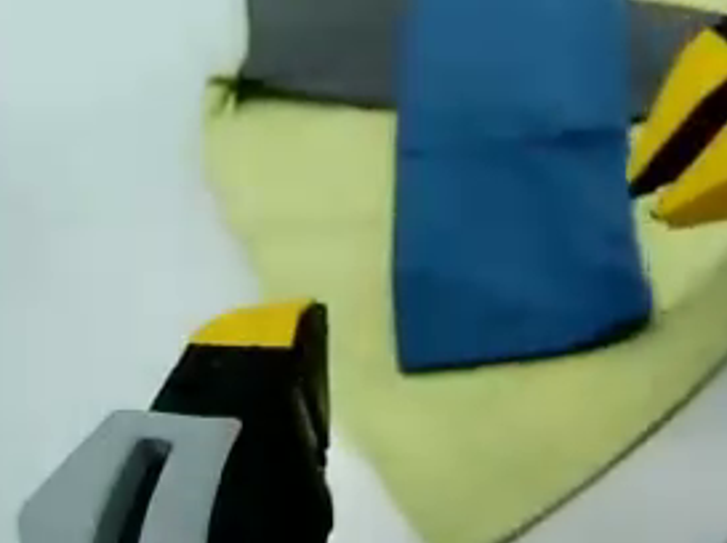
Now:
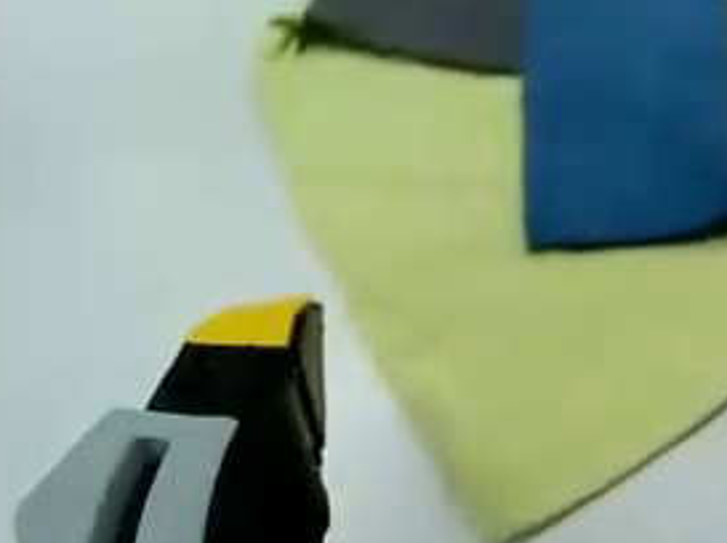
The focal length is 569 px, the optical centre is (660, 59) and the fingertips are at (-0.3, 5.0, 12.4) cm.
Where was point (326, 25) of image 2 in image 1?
[257, 79]
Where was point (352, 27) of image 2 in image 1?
[282, 79]
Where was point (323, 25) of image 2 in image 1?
[254, 79]
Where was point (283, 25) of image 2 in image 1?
[220, 82]
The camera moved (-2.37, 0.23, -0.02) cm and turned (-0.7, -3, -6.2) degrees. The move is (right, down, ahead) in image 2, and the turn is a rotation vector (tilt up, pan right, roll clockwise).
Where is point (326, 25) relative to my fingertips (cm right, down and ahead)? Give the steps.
Match in image 1: (257, 79)
Lens distortion: too large to triangulate
Estimated depth: about 24.4 cm
Right of the camera: about -16.4 cm
Down from the camera: about -1.7 cm
Offset = (right, down, depth) - fingertips = (-16.4, -1.7, 24.4) - (-0.3, 5.0, 12.4) = (-16.1, -6.7, 12.0) cm
Would the fingertips close on that exact spot? no
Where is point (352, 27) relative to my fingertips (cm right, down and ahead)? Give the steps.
Match in image 1: (282, 79)
Lens distortion: too large to triangulate
Estimated depth: about 24.8 cm
Right of the camera: about -15.0 cm
Down from the camera: about -1.5 cm
Offset = (right, down, depth) - fingertips = (-15.0, -1.5, 24.8) - (-0.3, 5.0, 12.4) = (-14.7, -6.5, 12.4) cm
Would the fingertips close on that exact spot? no
